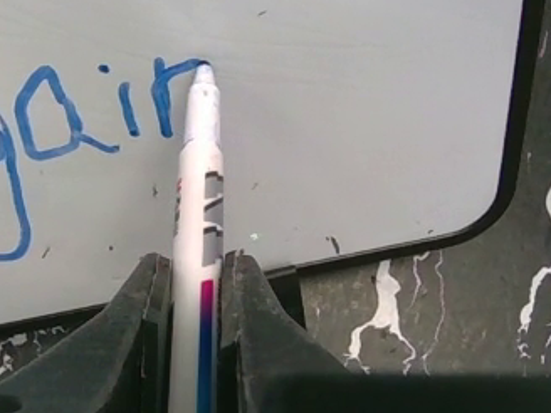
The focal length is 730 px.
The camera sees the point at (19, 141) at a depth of 17.9 cm.
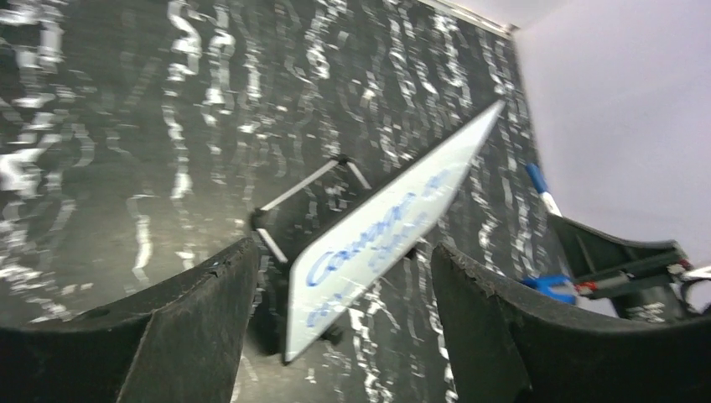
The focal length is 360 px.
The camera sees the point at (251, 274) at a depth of 13.8 cm.
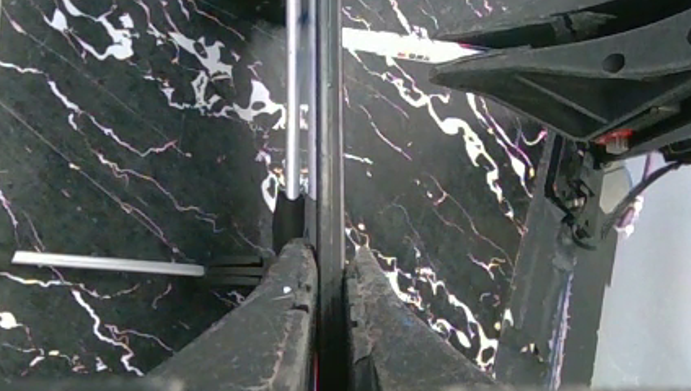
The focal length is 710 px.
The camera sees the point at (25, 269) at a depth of 27.4 cm.
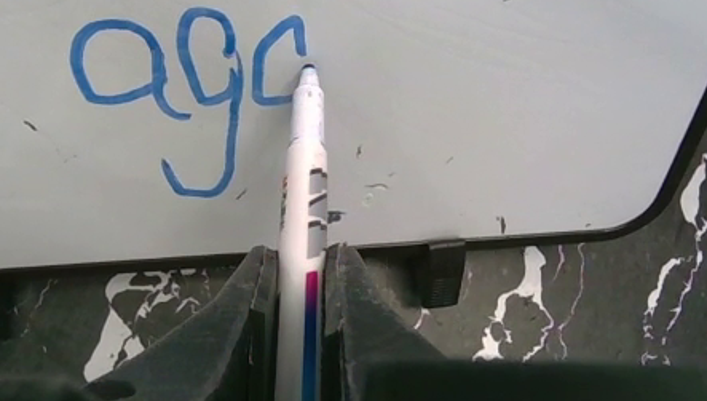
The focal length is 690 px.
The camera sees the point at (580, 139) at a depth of 21.1 cm.
